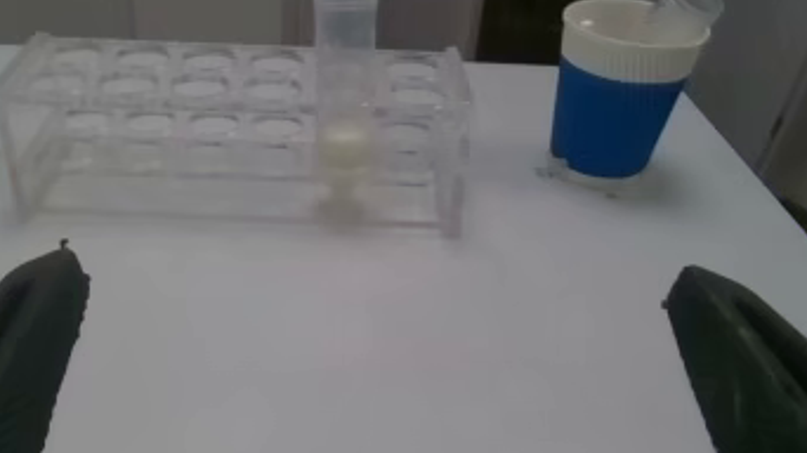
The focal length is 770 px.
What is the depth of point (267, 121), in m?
0.396
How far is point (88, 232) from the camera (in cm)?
40.6
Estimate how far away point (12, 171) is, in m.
0.398
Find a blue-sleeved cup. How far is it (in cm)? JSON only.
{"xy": [631, 46], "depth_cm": 39.4}
